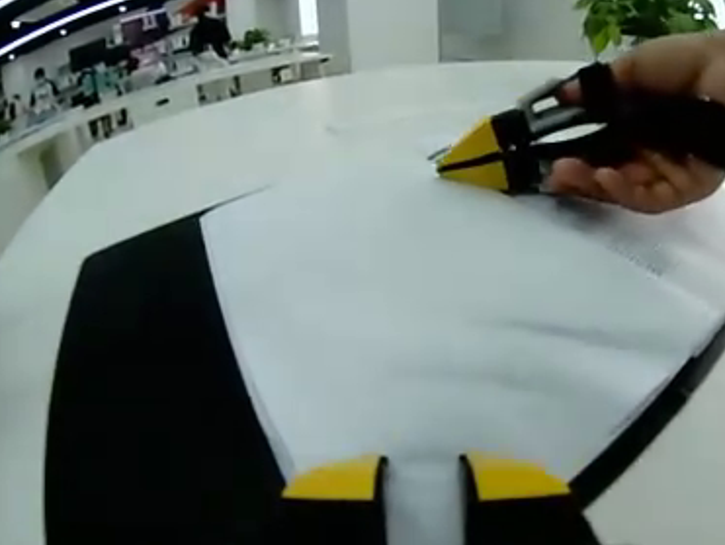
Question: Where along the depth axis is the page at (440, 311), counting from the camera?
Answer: Depth: 7.1 inches.

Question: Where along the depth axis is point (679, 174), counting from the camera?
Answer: Depth: 6.6 inches.

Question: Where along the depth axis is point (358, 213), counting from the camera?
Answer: Depth: 10.7 inches.

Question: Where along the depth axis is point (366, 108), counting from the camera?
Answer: Depth: 22.7 inches.

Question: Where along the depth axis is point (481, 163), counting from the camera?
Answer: Depth: 10.1 inches.

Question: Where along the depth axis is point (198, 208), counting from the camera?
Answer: Depth: 13.1 inches.

